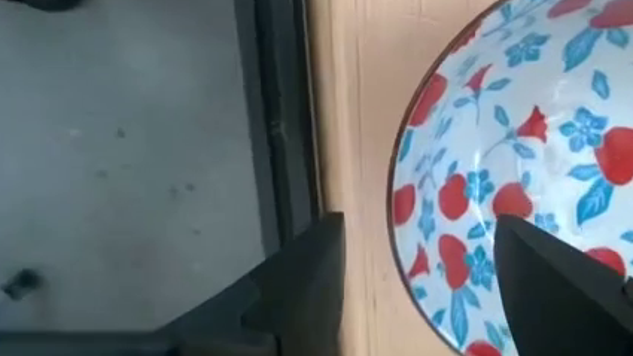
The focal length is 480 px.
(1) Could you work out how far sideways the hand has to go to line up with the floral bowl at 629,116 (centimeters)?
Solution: right 7.1 cm
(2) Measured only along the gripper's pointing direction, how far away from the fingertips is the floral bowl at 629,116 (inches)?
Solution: roughly 2.2 in
